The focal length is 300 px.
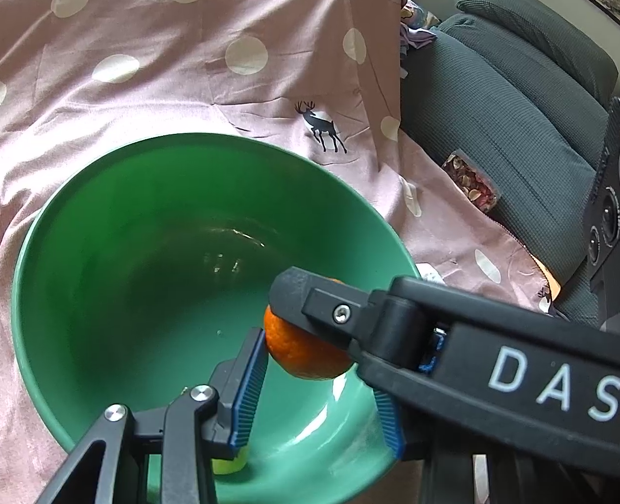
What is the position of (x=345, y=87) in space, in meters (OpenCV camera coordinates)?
(0.057, -0.270, 0.439)

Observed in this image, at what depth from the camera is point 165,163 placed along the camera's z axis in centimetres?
16.3

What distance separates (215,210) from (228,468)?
0.536ft

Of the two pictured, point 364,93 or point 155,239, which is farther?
point 364,93

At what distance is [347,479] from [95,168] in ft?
0.593

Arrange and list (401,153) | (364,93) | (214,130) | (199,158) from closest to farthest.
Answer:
1. (199,158)
2. (214,130)
3. (364,93)
4. (401,153)

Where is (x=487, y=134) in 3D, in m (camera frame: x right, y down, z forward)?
(0.360, -0.245, 0.506)

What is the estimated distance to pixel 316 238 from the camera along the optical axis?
21.5 centimetres

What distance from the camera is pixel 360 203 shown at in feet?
0.634

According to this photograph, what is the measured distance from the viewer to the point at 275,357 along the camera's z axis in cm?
10.9

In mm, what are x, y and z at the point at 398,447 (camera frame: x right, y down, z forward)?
(23, 52, 66)

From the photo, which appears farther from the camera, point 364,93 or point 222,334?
point 364,93

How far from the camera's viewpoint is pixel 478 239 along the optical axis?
0.478 m

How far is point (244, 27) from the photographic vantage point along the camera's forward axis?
1.201ft

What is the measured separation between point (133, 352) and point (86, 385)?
4.1cm

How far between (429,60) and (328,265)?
2.100ft

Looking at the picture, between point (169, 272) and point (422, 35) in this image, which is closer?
point (169, 272)

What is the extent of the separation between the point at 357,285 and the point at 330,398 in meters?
0.077

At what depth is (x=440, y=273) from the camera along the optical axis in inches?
13.49

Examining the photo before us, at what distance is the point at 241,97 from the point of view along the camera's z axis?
377 millimetres

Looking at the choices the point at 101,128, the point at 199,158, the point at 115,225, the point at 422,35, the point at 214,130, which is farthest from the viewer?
the point at 422,35

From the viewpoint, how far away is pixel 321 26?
387 millimetres

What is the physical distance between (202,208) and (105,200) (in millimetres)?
73
